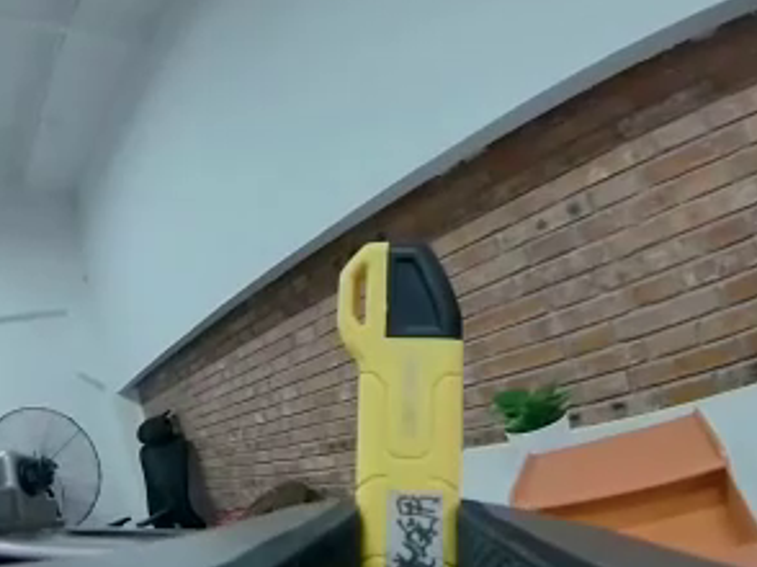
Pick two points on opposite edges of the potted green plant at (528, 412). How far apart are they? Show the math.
Physical span ≈ 11.6 cm
Endpoints: (498, 416), (567, 409)
Span in pixels = sqrt((567 - 498)^2 + (416 - 409)^2) = 69 px
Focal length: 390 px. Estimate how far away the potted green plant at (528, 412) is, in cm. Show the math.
Distance = focal length * physical span / span in pixels = 390 * 11.6 / 69 = 65.6 cm
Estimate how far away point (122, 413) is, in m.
2.55
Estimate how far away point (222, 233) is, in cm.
143.5
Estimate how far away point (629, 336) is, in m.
0.82
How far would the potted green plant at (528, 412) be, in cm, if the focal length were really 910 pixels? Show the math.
Distance = focal length * physical span / span in pixels = 910 * 11.6 / 69 = 153.0 cm
